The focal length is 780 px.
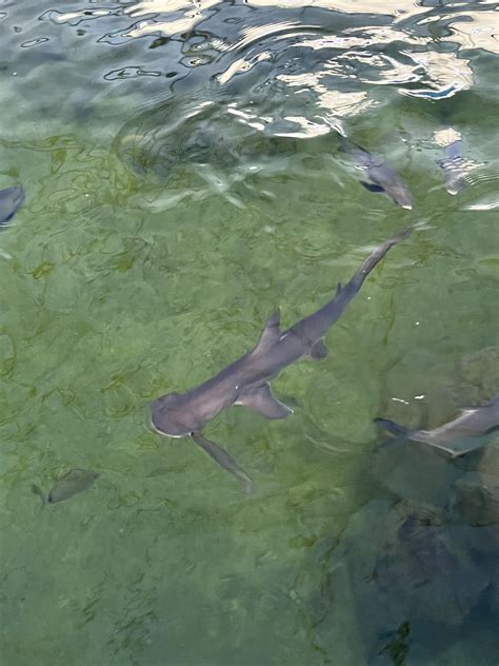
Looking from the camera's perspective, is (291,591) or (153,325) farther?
(153,325)

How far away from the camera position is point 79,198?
23.8 ft

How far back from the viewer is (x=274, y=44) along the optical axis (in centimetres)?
855

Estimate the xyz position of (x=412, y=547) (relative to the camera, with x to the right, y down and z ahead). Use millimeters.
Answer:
(931, 1226, 4484)

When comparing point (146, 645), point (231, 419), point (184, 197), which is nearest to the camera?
point (146, 645)

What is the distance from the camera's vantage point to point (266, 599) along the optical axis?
452 cm

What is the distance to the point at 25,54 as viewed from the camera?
30.1 feet

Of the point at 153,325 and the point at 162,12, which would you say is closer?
the point at 153,325

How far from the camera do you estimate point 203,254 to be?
258 inches

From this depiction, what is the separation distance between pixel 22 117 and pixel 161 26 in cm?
208

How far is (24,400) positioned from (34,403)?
0.26ft

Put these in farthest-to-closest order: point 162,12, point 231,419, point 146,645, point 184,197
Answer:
point 162,12 → point 184,197 → point 231,419 → point 146,645

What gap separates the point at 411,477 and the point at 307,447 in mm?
702

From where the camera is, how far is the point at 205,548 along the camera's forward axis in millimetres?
4805

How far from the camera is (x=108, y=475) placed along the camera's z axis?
17.0 ft

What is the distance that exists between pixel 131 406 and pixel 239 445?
34.1 inches

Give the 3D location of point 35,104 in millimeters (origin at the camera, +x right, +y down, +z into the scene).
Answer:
(-2316, -2464, 8469)

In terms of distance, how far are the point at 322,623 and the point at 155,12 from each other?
25.0 feet

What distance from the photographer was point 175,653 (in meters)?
4.39

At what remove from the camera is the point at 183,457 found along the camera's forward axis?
205 inches

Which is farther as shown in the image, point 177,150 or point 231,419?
point 177,150

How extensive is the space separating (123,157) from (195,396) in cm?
360

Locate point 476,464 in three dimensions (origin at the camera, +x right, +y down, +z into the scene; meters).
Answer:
(1.40, 0.81, 4.84)
